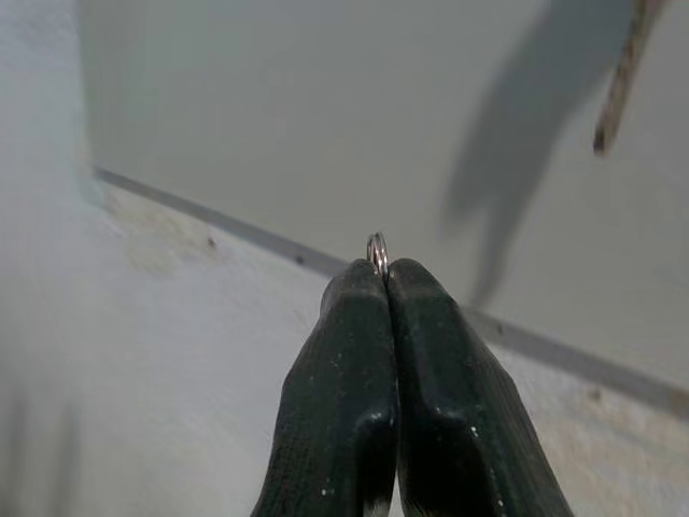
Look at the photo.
Prompt: Please report the distance between the lens and point (x=365, y=102).
Response: 5.2in

Prompt: Camera-to-point (x=495, y=44) range?
Response: 4.3in

Prompt: Does point (x=584, y=297) or point (x=322, y=350) sit farther from the camera?
Response: point (x=584, y=297)

Prompt: How far from the camera would you say point (x=136, y=385) is?
Response: 10.7in

Prompt: please estimate depth for point (x=355, y=335)
Response: 2.6in

Prompt: What's the distance from my viewpoint to point (x=455, y=274)?
Response: 5.3in

Prompt: How far would I have to move to get from point (x=365, y=102) to point (x=136, y=385) in a straight line?
Response: 9.2in

Prompt: Say how far point (x=355, y=335) is from point (x=495, y=44).
Response: 3.4in

